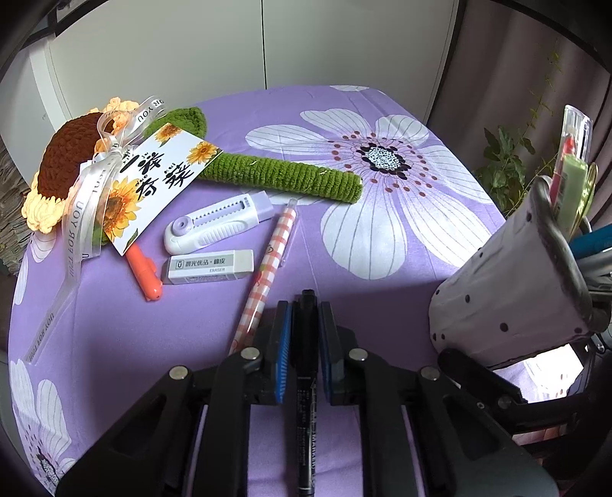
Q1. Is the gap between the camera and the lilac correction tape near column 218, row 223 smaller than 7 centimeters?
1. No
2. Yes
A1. 1

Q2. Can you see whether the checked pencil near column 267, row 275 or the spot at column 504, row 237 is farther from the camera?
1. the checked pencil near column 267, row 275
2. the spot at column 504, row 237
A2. 1

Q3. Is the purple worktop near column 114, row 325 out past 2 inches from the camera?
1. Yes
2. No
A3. 1

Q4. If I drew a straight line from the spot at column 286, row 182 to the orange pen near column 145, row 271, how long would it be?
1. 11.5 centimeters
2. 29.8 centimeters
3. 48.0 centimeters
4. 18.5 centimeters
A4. 1

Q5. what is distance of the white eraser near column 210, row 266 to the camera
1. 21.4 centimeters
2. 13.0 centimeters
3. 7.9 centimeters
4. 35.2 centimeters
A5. 2

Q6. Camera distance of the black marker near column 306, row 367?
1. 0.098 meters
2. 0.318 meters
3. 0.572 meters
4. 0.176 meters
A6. 1

